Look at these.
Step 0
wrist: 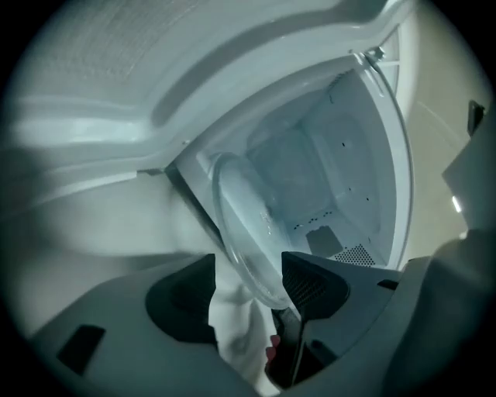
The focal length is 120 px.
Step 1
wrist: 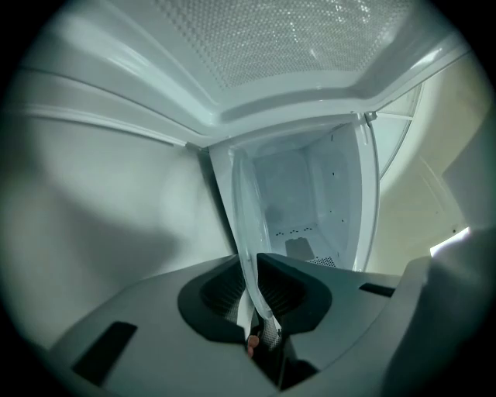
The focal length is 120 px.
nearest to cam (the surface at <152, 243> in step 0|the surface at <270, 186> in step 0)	surface at <152, 243> in step 0
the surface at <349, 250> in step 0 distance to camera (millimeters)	183
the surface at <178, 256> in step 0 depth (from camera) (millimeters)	97
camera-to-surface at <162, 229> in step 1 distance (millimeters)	94
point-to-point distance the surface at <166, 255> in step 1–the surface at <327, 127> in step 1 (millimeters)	252
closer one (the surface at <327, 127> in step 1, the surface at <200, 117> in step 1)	surface at <200, 117> in step 1
